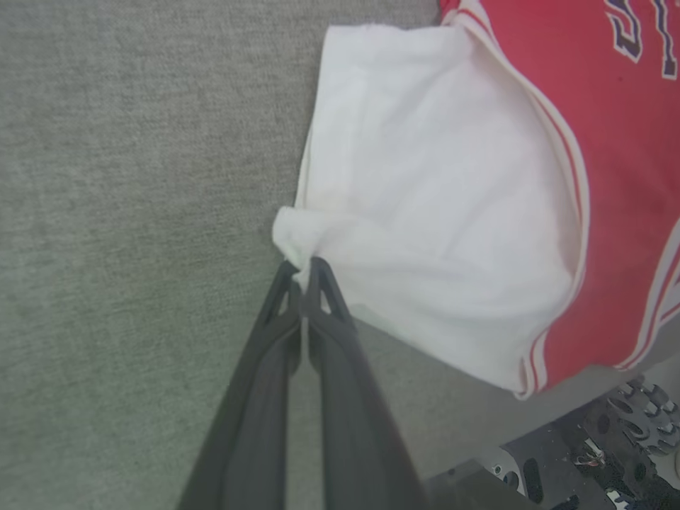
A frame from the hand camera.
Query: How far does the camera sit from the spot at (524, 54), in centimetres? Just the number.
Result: 14.1
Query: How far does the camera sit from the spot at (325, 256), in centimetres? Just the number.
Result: 11.4
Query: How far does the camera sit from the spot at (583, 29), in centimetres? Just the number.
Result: 15.7
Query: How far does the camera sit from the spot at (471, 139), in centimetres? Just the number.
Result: 14.0
